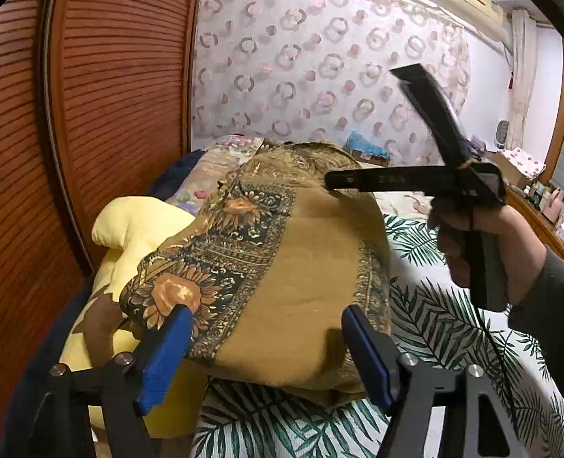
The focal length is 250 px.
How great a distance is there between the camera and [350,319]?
0.099 metres

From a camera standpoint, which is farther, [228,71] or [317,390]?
[228,71]

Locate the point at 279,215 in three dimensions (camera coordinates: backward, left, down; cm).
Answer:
(-19.7, 0.2, -1.1)

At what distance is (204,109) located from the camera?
70.57 inches

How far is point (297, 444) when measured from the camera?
0.364 feet

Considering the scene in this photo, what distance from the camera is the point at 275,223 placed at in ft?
0.621

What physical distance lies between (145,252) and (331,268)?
0.231m

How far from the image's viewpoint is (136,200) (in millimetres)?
341

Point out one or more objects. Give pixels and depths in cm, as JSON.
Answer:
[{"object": "ochre patterned cloth", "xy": [297, 282], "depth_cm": 14.3}, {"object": "yellow plush toy", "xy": [139, 233], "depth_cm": 29.4}]

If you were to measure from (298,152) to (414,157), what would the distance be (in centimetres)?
196.6

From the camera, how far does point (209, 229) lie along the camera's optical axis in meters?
0.182

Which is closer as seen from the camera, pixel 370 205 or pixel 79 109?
pixel 370 205

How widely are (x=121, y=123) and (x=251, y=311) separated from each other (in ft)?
2.294

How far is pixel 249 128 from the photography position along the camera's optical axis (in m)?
1.860

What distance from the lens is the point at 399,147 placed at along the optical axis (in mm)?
1805

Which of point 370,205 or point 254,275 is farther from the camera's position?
point 370,205

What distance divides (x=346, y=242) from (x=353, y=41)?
191.6cm

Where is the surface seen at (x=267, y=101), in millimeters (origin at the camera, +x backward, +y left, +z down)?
(-1729, 94, -971)
